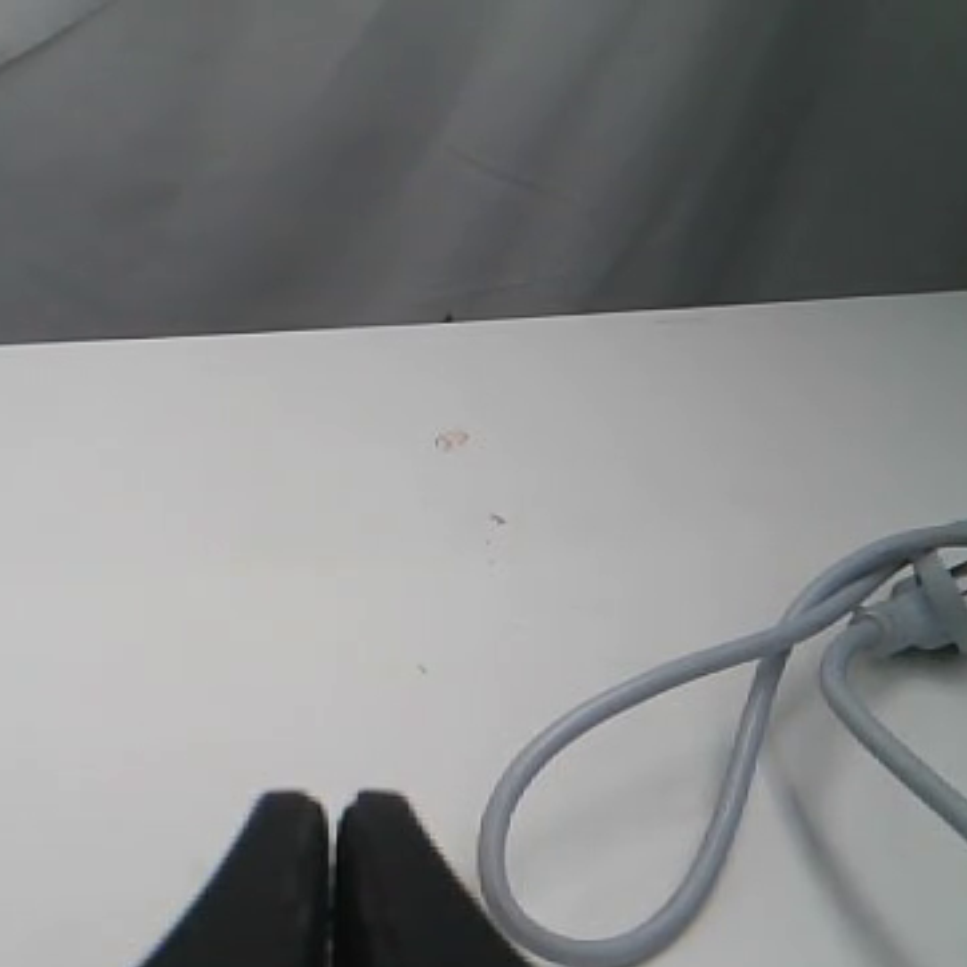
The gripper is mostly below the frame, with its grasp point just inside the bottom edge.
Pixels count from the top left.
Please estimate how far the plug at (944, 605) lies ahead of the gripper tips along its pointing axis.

Roughly 26.9 cm.

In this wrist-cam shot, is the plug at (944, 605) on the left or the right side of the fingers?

Going by the photo, right.

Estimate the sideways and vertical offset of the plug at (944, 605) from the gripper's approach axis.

It's 19.1 cm right and 7.2 cm down.

